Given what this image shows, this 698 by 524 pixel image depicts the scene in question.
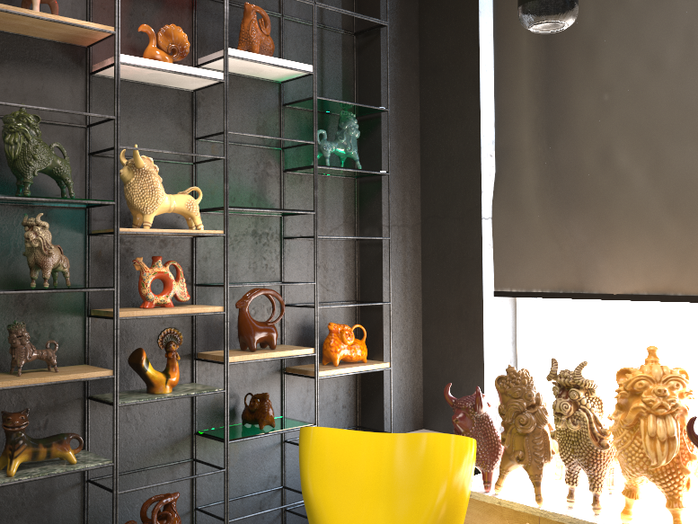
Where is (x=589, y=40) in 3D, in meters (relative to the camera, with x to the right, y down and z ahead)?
(1.11, -1.01, 3.57)

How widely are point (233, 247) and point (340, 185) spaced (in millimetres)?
758

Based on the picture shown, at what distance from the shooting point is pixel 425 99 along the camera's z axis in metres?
4.38

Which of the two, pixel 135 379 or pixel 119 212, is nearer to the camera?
pixel 119 212

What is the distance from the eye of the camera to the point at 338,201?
4.25m

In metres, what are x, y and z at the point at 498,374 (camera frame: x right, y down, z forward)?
(0.78, 0.59, 4.16)

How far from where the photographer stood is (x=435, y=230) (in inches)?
170

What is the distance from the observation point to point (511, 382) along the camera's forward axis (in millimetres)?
3157

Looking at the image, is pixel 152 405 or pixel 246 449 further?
pixel 246 449

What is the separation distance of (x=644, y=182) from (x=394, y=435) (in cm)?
157

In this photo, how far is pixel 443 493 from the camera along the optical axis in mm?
2688

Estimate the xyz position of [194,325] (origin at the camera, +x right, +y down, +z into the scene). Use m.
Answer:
(-0.70, 0.29, 3.67)

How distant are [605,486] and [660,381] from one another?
877 mm

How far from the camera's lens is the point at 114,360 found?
3.14 metres

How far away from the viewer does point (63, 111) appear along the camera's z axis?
119 inches

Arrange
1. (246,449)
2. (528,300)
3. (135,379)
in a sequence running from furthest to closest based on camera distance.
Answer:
(528,300) > (246,449) > (135,379)

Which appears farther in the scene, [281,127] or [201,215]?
[281,127]

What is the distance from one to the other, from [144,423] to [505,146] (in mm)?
2158

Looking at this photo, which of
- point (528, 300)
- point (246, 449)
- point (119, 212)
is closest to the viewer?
point (119, 212)

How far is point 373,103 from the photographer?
14.0ft

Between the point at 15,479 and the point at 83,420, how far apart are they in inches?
18.0

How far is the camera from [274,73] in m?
3.82

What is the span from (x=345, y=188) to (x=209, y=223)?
2.84 feet
